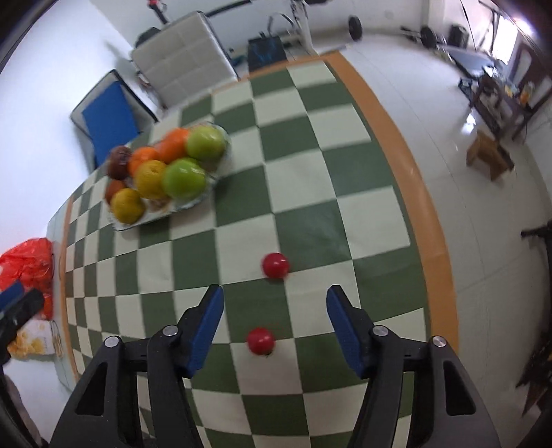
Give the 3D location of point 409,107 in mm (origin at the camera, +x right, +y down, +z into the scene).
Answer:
(900, -845, 1021)

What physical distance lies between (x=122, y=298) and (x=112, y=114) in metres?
0.95

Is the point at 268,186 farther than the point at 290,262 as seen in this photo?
Yes

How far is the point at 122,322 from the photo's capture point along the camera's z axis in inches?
11.42

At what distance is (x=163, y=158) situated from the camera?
0.928ft

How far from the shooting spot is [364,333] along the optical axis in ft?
0.25

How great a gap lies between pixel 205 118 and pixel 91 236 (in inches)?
15.00

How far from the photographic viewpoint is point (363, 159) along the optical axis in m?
0.25

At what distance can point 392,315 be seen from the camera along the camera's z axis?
0.657ft

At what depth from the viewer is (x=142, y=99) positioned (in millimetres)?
1319

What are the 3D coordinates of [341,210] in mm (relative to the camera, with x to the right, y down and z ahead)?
(80, -28, 245)

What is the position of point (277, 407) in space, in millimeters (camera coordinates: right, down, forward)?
(4, 218, 203)

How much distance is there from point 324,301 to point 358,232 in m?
0.09

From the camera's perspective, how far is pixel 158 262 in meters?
0.29

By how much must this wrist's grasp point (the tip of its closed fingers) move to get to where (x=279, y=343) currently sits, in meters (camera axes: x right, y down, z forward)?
(0.005, 0.091, 0.096)

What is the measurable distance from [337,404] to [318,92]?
0.46m

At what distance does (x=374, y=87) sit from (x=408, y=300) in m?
1.54

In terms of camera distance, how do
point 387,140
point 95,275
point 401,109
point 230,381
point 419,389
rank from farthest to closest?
point 401,109 → point 95,275 → point 387,140 → point 230,381 → point 419,389

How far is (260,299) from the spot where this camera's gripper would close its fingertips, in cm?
12.2

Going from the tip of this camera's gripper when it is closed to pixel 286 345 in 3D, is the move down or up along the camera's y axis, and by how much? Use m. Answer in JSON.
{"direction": "down", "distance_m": 0.093}

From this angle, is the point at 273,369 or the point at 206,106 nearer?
the point at 273,369

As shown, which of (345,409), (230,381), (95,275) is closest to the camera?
(345,409)

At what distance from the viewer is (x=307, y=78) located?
12.34 inches

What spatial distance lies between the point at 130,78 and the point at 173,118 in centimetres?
161.4

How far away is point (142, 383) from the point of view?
0.25 m

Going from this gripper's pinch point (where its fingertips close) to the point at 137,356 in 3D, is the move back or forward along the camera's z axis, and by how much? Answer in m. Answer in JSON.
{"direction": "back", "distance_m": 0.067}
